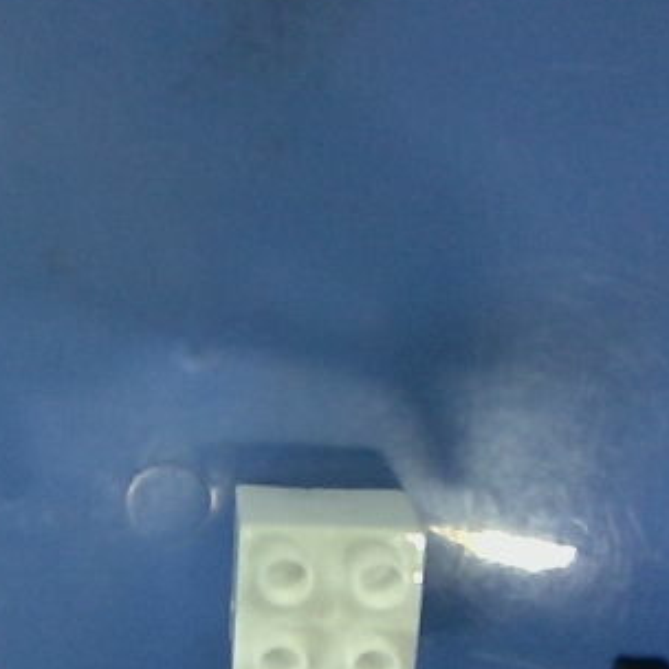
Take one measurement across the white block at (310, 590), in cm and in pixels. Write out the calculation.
Real size ≈ 3.2 cm
Endpoints: (232, 588), (421, 594)
Size in pixels = √((421 - 232)² + (594 - 588)²) = 189 px
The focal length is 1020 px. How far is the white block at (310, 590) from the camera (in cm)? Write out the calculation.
Distance = focal length · real size / size in pixels = 1020 · 3.2 / 189 = 17.3 cm
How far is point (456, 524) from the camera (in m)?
0.19
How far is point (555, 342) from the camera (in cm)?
18.4
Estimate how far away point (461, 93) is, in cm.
17.5
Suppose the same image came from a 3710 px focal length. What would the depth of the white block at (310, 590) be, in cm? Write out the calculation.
Distance = focal length · real size / size in pixels = 3710 · 3.2 / 189 = 62.8 cm
